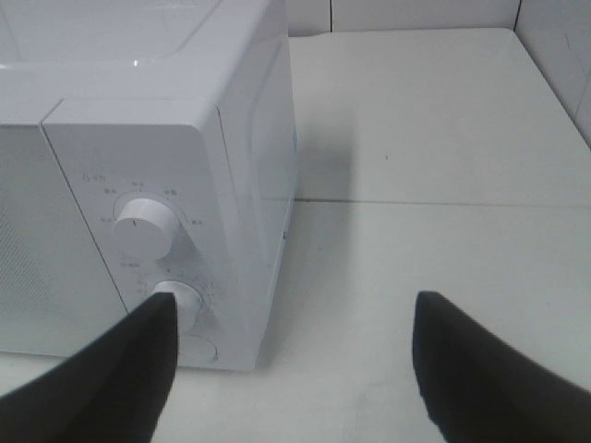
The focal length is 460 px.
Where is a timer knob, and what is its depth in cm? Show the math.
Location: (146, 226)
Edges: (117, 217), (173, 240)
Apparent size = sqrt((173 - 117)^2 + (240 - 217)^2) = 61 px
True size: about 3.5 cm
Distance = focal length * true size / apparent size = 460 * 3.5 / 61 = 26.4 cm
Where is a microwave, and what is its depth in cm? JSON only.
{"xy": [149, 140], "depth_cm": 26.2}
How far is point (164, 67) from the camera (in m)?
0.319
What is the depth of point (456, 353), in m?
0.095
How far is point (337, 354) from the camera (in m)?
0.420
